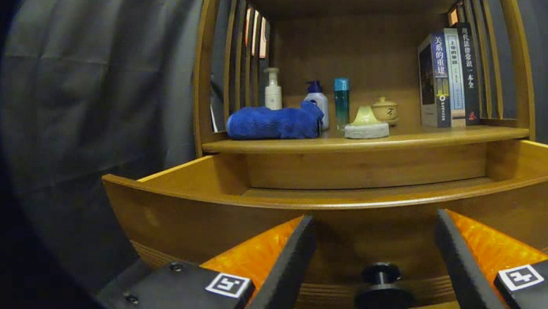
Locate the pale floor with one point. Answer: pale floor not found
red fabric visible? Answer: no
